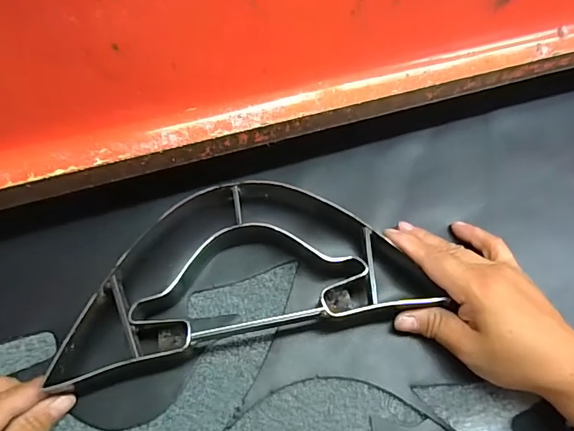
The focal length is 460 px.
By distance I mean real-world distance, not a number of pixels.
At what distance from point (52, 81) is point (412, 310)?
0.282 metres

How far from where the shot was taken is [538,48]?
0.379 m

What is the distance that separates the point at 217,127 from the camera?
0.339 m

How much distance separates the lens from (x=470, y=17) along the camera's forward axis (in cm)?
34.7

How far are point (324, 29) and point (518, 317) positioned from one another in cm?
23.1

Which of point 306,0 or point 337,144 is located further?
point 337,144

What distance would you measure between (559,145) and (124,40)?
393 millimetres

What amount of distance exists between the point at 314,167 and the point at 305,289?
0.117 metres

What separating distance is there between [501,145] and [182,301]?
323mm

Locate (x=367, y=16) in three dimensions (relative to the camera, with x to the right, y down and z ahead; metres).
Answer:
(0.056, -0.137, 0.311)

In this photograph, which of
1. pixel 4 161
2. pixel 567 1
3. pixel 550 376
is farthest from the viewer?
pixel 567 1

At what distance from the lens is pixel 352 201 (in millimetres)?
391

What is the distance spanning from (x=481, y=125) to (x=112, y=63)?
330mm

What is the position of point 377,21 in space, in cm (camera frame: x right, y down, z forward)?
(6.4, -13.7, 31.9)

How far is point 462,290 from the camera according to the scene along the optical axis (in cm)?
30.2

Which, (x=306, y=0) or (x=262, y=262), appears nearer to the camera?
(x=306, y=0)

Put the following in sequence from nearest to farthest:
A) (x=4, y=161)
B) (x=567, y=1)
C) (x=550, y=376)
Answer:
(x=550, y=376) < (x=4, y=161) < (x=567, y=1)

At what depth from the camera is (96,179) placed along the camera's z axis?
33.2 centimetres

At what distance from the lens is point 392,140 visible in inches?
16.79

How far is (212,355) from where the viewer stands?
1.086 feet

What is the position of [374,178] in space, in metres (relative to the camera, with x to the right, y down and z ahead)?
(0.079, -0.033, 0.404)

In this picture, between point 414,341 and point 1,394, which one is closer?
point 1,394

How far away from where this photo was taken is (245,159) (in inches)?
15.97
